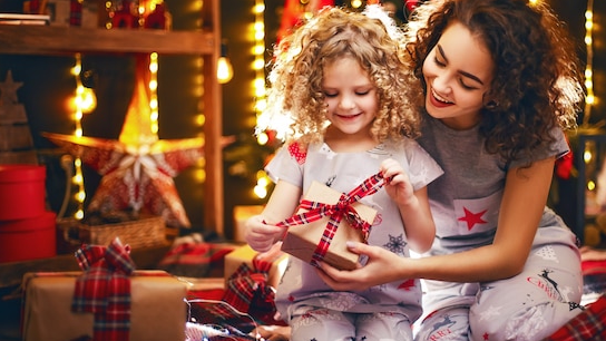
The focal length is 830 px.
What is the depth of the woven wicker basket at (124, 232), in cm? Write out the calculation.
Opposite edges: (80, 238), (166, 229)
Actual span: about 32.4 cm
Span in the image = sqrt((166 - 80)^2 + (238 - 229)^2) = 86 px
Depth = focal length * actual span / span in the image = 830 * 32.4 / 86 = 312.7 cm
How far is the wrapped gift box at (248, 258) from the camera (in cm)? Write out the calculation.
Opposite edges: (223, 264), (286, 264)
Actual span: about 18.4 cm
Span in the image = 286 - 223 = 63 px
Depth = focal length * actual span / span in the image = 830 * 18.4 / 63 = 242.4 cm
